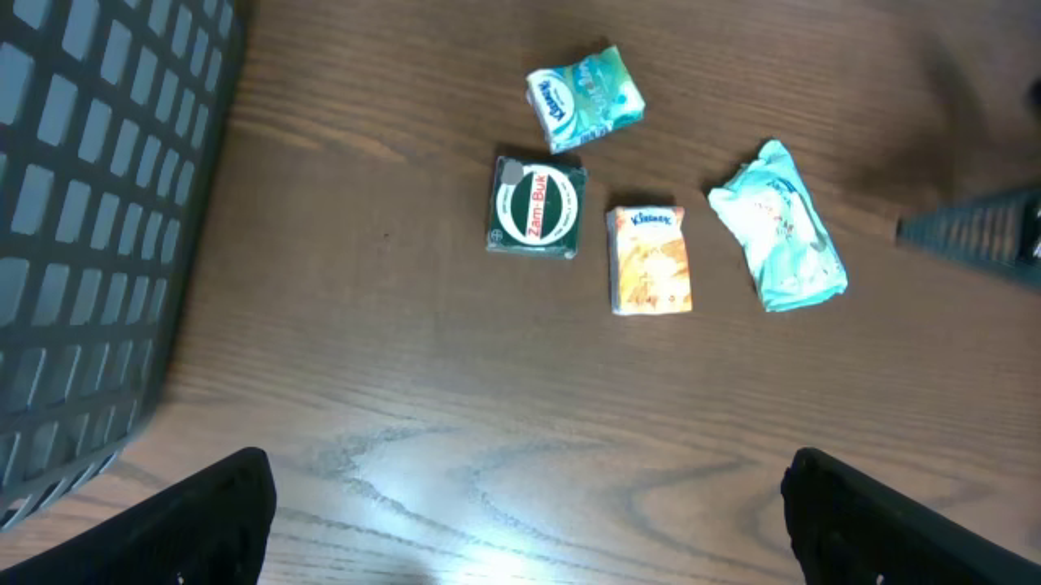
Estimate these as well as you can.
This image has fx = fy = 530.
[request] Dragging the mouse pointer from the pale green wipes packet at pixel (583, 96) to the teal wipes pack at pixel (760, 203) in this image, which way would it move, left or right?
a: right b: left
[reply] a
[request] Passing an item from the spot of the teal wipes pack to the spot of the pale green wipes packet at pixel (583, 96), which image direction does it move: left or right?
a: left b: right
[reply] a
